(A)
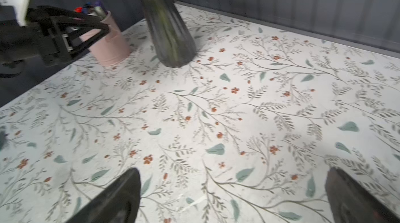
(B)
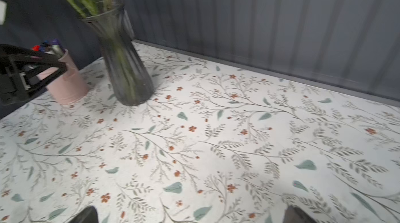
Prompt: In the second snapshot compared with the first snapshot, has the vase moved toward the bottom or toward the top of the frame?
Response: Toward the bottom.

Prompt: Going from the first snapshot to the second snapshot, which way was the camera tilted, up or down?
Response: Up.

